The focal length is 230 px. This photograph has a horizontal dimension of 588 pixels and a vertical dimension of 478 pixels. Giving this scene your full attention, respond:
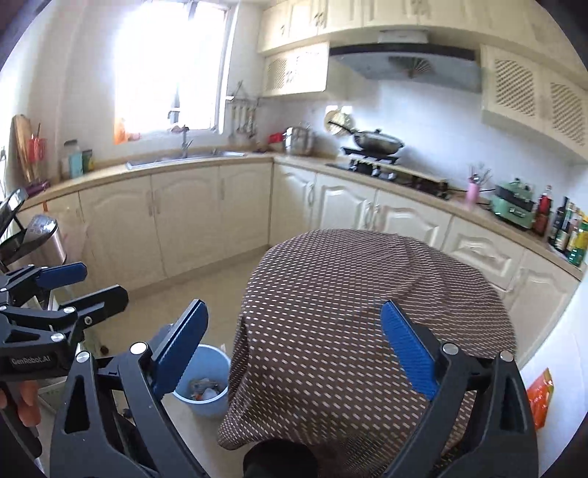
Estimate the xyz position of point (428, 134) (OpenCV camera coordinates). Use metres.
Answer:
(0.920, -0.721, 1.221)

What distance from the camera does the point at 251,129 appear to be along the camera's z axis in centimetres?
192.3

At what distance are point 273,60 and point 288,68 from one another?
254 mm

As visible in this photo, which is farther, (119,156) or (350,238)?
(119,156)

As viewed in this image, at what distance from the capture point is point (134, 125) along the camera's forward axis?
126.5 centimetres

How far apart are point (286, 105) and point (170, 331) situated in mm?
2418

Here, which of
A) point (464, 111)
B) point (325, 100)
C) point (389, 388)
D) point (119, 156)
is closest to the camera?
point (389, 388)

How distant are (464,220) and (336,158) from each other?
124.9cm

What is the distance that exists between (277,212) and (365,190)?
0.74 meters

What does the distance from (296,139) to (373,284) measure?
63.54 inches

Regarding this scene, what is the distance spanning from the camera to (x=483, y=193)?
1033 millimetres

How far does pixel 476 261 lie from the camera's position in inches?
30.49

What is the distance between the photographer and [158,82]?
123.6 centimetres

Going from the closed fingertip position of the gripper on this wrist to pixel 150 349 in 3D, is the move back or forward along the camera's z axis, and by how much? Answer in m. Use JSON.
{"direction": "back", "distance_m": 0.060}

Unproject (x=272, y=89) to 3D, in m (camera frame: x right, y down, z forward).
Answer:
(-0.185, -1.359, 1.729)

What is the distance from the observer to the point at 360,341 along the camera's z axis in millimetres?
280

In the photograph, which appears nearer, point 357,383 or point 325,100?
point 357,383

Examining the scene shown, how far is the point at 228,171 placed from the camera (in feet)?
4.41

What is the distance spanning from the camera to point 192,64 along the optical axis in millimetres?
1372

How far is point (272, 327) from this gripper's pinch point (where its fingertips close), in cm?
18.7

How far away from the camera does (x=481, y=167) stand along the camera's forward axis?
3.313 feet

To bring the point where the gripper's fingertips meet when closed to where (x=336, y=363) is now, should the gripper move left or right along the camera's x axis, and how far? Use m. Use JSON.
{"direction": "right", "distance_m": 0.052}

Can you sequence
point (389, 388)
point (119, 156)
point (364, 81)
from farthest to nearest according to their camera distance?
point (364, 81), point (119, 156), point (389, 388)

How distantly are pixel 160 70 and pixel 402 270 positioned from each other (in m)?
2.06

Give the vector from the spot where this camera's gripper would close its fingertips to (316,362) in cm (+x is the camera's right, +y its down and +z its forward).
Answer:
(2.8, 11.2, 11.7)

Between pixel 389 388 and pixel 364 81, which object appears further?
pixel 364 81

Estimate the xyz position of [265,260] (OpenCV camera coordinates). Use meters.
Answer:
(-0.056, 0.041, 0.458)
